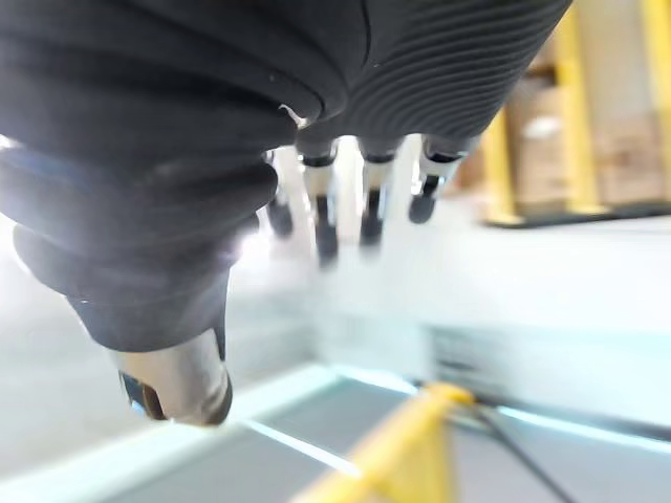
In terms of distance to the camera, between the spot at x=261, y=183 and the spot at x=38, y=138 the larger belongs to the spot at x=261, y=183.
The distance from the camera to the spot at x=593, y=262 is 153 centimeters.
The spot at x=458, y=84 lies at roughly 12 centimeters from the camera.
